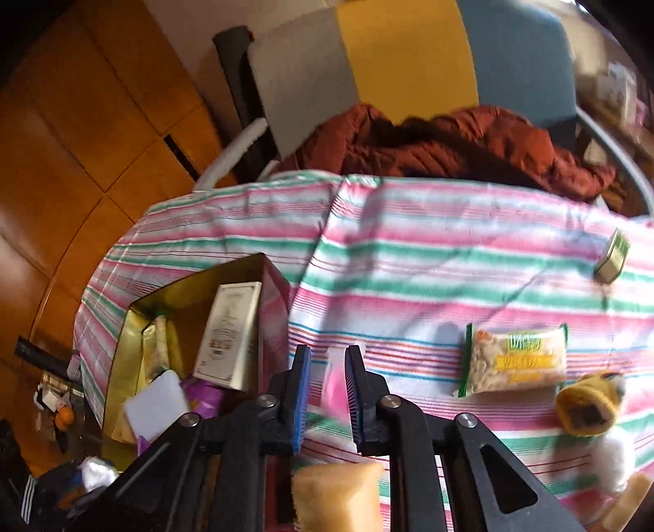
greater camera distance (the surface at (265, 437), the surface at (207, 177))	the surface at (207, 177)
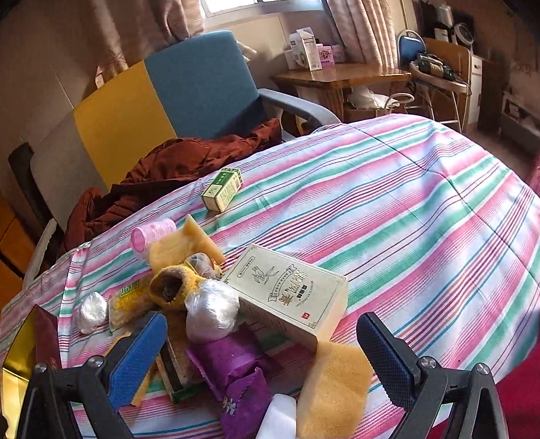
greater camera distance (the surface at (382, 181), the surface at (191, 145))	the surface at (191, 145)
